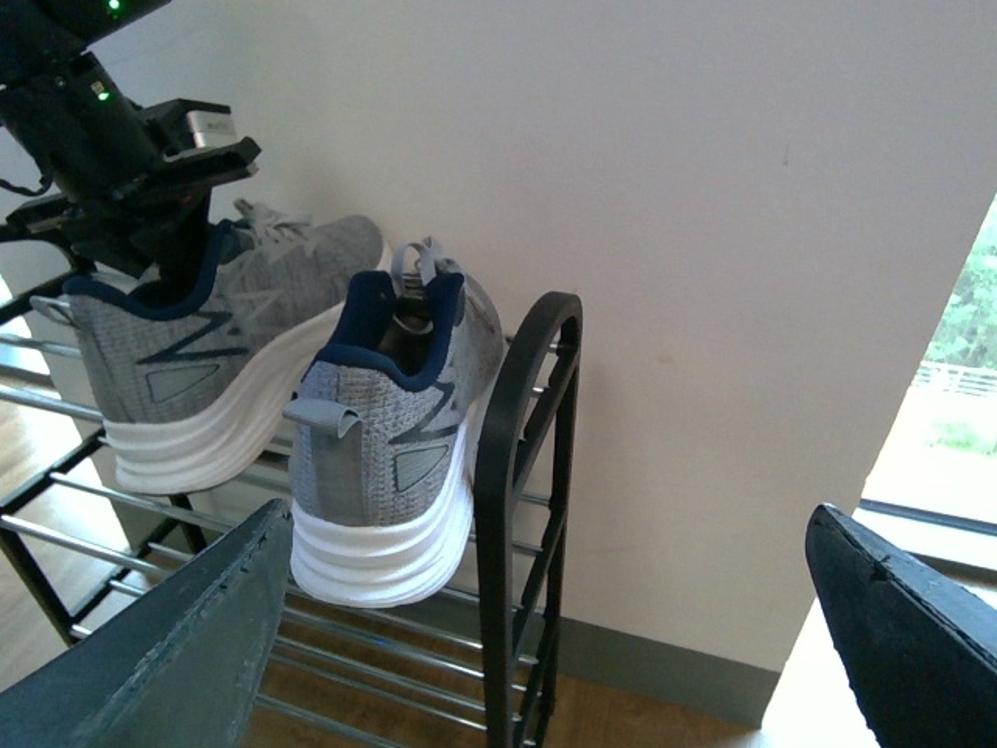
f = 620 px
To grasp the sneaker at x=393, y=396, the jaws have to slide left.
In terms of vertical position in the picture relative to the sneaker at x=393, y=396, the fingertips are further down.
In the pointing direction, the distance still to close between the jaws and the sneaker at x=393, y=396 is 0.140 metres.
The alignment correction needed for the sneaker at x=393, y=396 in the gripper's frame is 0.051 metres left and 0.062 metres down.
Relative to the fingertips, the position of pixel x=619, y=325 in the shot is higher.
